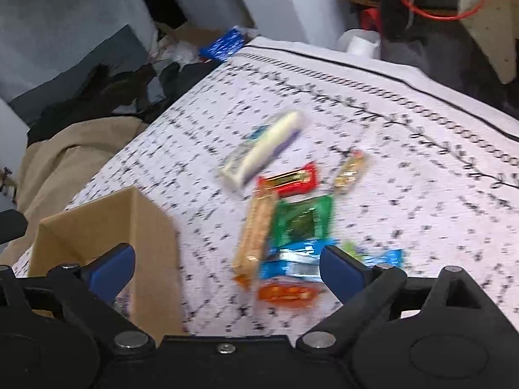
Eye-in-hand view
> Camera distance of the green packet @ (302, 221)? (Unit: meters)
0.276 meters
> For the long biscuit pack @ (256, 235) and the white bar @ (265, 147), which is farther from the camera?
The white bar
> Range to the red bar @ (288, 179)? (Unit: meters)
0.331 meters
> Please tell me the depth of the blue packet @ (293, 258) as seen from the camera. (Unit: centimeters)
27.1 centimeters
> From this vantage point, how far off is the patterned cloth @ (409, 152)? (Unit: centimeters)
29.5 centimeters
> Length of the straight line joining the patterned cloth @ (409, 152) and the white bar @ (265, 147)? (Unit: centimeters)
16.5 centimeters
